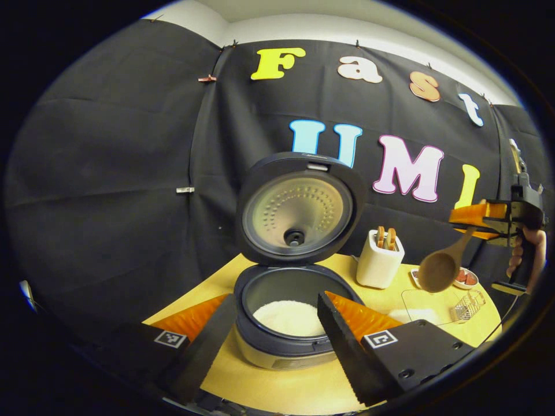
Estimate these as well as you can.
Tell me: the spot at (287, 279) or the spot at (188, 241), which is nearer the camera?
The spot at (287, 279)

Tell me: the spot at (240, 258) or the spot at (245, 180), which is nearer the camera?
The spot at (245, 180)

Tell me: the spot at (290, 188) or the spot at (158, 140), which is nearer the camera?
The spot at (290, 188)

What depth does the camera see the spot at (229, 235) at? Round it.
Approximately 38 inches

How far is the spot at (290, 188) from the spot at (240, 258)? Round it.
Approximately 19 inches

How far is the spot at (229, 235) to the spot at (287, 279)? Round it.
Approximately 26 inches

